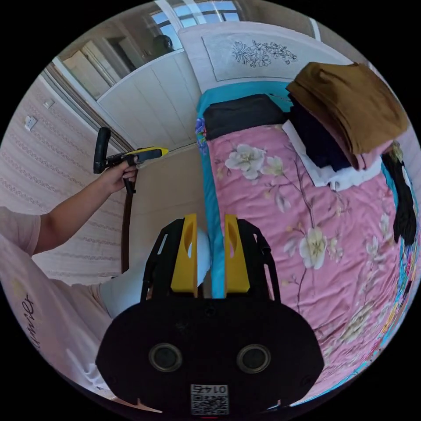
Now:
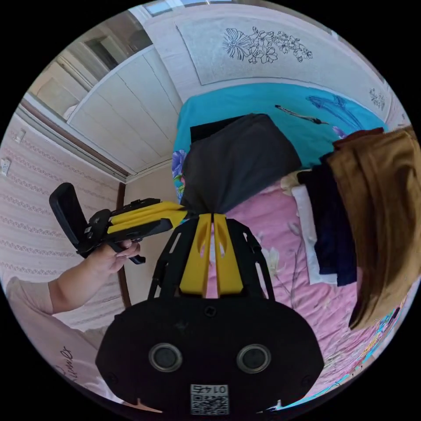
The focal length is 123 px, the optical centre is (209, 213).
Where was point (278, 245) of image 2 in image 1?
[279, 156]
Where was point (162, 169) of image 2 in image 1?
[174, 155]
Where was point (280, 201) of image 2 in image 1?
[275, 134]
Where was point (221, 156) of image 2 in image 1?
[233, 115]
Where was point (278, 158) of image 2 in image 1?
[271, 115]
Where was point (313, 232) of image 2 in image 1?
[303, 148]
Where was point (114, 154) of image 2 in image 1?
[133, 137]
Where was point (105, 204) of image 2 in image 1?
hidden
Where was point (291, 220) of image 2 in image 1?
[285, 144]
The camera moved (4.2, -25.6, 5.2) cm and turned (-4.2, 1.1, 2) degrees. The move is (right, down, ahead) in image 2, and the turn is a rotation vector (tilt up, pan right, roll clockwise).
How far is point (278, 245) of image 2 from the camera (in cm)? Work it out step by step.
Same point in image 1: (279, 156)
Lens distortion: too large to triangulate
Depth by eye: about 23.1 cm
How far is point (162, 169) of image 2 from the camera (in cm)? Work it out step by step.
Same point in image 1: (174, 155)
Lens distortion: too large to triangulate
Depth by eye: about 101.9 cm
